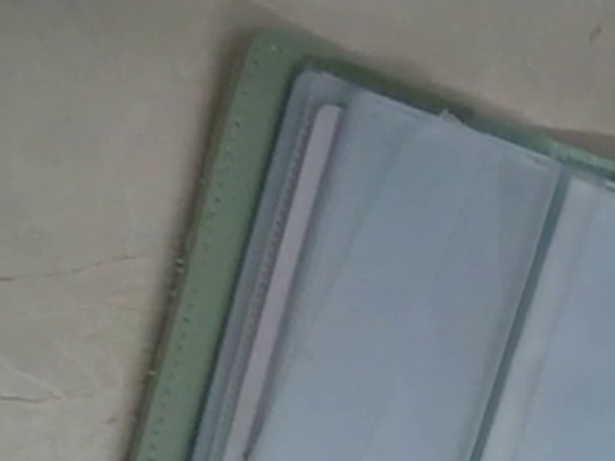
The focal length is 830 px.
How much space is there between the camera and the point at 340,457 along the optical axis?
0.17 m

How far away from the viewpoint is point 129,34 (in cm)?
15.3

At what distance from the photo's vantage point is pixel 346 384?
172 mm

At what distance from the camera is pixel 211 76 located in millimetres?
161

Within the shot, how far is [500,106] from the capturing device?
0.636 feet

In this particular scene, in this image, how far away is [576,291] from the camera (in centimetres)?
20.1

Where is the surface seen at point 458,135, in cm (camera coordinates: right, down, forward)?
(3.2, -1.9, 17.6)

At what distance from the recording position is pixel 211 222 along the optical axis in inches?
6.28

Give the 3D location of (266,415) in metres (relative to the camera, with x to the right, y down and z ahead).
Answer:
(-0.008, 0.038, 0.165)

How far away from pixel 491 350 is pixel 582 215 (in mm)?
40

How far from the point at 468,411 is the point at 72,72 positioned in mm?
113

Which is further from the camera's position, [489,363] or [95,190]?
[489,363]

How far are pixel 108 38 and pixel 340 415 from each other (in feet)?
0.28

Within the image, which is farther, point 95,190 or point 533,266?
point 533,266

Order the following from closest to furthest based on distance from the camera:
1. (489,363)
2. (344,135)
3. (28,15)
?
(28,15)
(344,135)
(489,363)

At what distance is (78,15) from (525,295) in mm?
114

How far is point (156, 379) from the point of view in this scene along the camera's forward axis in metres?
0.16

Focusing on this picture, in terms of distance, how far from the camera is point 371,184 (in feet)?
0.55

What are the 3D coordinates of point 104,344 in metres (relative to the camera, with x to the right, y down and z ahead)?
(-0.039, 0.022, 0.159)

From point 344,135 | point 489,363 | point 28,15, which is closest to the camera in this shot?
point 28,15

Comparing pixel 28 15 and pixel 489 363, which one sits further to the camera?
pixel 489 363

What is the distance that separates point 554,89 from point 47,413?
13.6cm

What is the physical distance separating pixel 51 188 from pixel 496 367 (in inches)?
4.22
